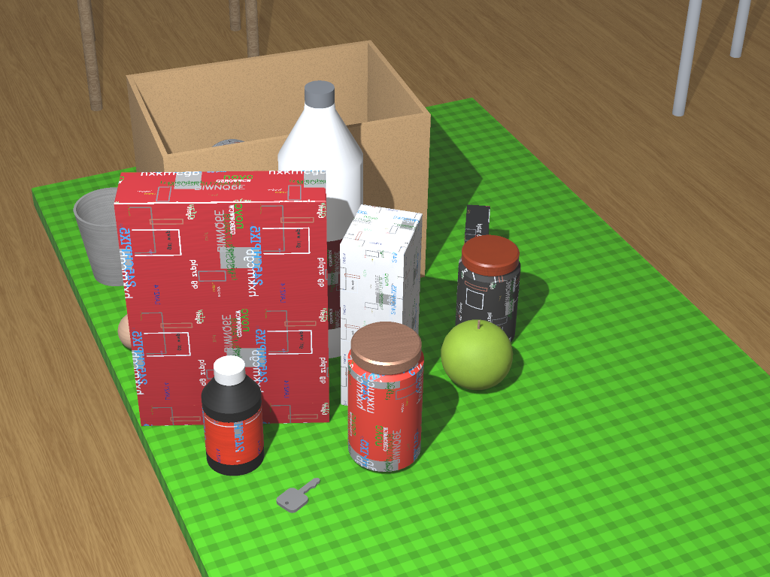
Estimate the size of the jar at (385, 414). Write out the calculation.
True size ≈ 15.1 cm
Edges: (385, 321), (385, 471)
Size in pixels = 471 - 321 = 150 px
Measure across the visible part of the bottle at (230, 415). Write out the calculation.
True size ≈ 5.7 cm
Edges: (203, 417), (261, 413)
Size in pixels = √((261 - 203)² + (417 - 413)²) = 58 px
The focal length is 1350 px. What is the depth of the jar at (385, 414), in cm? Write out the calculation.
Depth = focal length × true size / size in pixels = 1350 × 15.1 / 150 = 135.9 cm
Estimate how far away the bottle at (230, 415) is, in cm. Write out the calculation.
Depth = focal length × true size / size in pixels = 1350 × 5.7 / 58 = 132.7 cm
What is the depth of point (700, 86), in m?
3.356
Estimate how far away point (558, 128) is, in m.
3.171
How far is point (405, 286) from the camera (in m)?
1.333
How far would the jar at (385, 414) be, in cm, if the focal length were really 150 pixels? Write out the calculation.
Depth = focal length × true size / size in pixels = 150 × 15.1 / 150 = 15.1 cm
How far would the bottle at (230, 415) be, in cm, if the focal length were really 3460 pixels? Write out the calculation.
Depth = focal length × true size / size in pixels = 3460 × 5.7 / 58 = 340.0 cm
